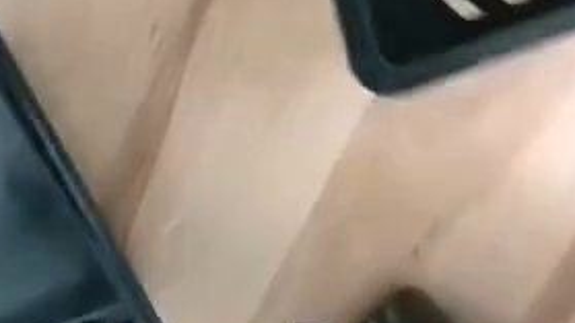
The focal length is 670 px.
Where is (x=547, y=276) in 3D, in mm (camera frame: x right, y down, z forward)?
(73, 34, 209)

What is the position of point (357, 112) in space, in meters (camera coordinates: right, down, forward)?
(0.016, -0.012, 0.173)

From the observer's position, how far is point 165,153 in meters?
0.166

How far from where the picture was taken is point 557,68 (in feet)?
0.594

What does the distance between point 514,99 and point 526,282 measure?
0.059 meters

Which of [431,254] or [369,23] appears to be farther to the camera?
[431,254]

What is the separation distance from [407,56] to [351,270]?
9.5 cm

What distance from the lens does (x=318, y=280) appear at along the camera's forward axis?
7.59 inches

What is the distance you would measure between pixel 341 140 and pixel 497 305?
3.01 inches

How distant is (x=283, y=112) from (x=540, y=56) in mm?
63

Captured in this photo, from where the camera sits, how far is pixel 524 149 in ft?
0.619

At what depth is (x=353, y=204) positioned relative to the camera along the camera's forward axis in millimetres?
185

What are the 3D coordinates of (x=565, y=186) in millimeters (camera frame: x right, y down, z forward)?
(72, 7, 197)

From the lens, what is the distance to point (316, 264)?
190 millimetres

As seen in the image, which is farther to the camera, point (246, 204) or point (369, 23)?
point (246, 204)

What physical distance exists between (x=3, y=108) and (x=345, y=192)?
0.295 feet

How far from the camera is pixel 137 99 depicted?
15.9 cm

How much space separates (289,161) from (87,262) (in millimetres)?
60

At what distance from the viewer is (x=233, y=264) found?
184 millimetres

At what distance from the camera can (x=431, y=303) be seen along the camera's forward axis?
20.0cm

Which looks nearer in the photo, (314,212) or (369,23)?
(369,23)
